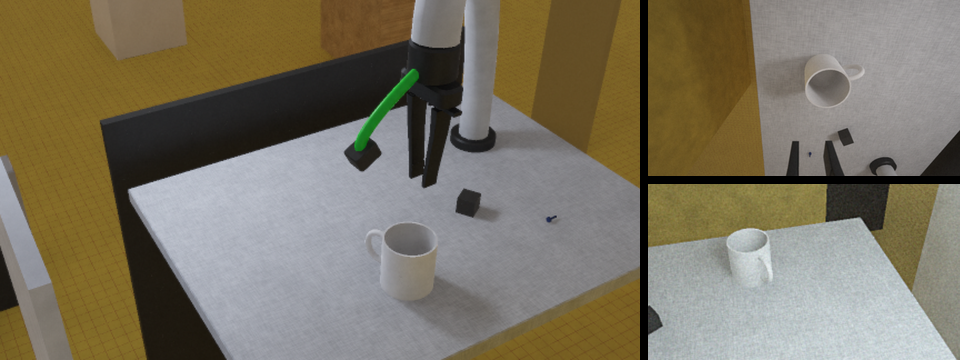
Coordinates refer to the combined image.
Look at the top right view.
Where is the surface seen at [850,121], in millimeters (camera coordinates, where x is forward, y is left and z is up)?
(406, -138, -99)

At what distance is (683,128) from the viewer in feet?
1.803

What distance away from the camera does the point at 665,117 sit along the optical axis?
471 millimetres

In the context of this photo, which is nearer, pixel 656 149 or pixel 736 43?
pixel 656 149

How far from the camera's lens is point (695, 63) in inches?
23.13

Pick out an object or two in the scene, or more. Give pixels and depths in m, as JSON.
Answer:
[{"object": "bolt", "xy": [810, 154], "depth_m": 0.465}, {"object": "cube", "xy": [845, 137], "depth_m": 0.395}, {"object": "mug", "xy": [828, 81], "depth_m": 0.336}]

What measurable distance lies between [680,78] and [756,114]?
3.414 feet

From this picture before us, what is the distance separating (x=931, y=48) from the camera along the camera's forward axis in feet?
0.992

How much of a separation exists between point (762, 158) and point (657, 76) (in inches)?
69.65

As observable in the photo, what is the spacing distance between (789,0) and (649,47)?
0.450m

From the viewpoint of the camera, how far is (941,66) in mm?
324

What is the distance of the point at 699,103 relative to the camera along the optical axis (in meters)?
0.633

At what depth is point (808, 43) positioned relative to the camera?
0.969 feet

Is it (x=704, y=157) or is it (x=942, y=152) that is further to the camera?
(x=704, y=157)

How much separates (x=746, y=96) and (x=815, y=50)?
1.257 meters

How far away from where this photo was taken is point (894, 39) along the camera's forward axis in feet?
0.961

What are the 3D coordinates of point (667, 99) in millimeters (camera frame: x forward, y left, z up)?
(473, 465, -40)
